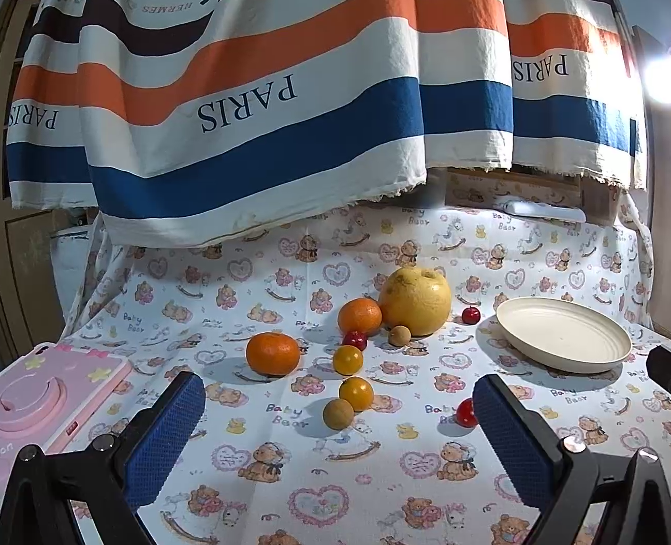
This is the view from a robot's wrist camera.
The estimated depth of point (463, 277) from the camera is 41.9 cm.
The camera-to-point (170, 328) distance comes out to 40.0 cm.
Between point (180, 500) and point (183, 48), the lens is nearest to point (180, 500).
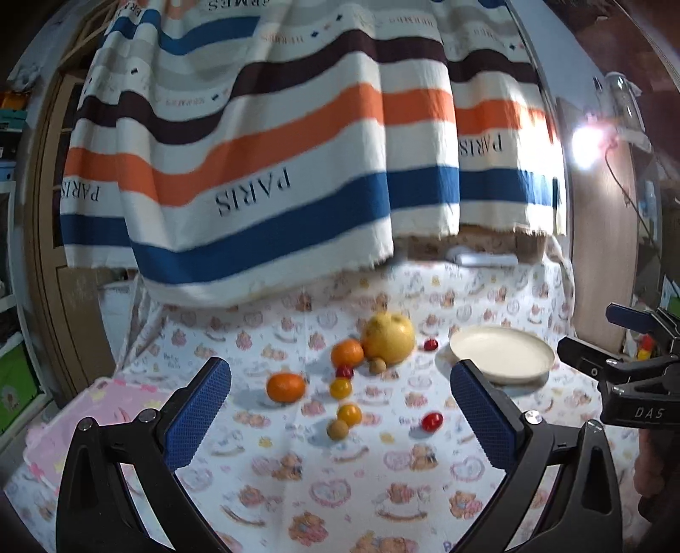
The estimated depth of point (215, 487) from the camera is 16.7 cm.
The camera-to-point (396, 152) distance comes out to 37.4 cm.
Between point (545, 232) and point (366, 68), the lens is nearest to point (366, 68).
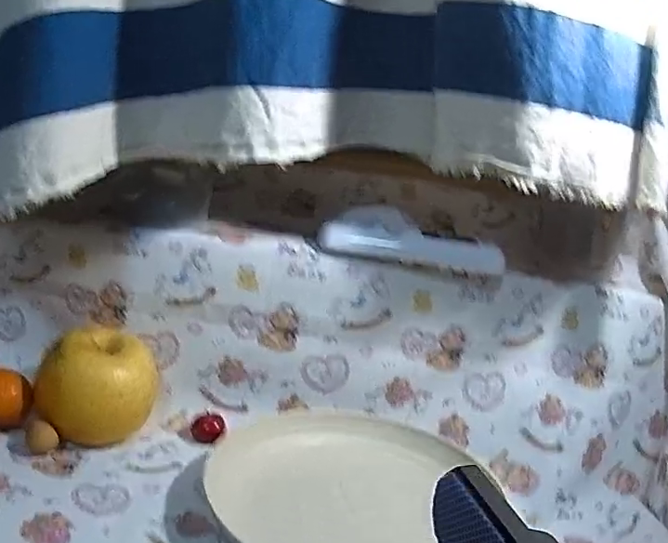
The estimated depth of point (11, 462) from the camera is 32.0 cm.
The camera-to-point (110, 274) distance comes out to 40.7 cm.
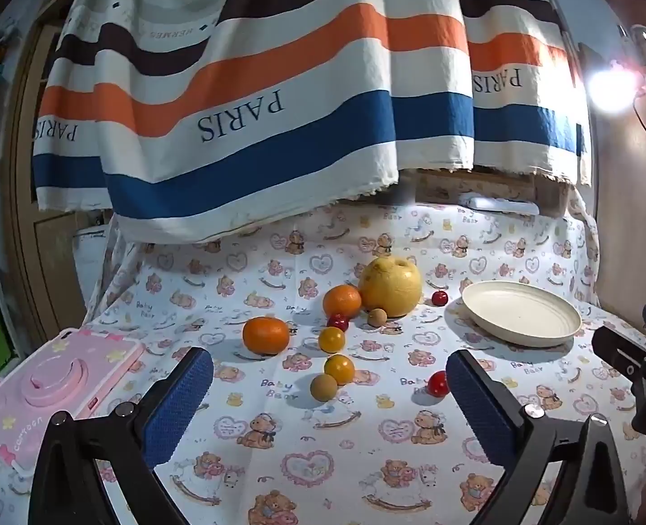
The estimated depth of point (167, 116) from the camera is 32.1 cm.
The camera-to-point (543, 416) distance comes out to 5.0 cm.
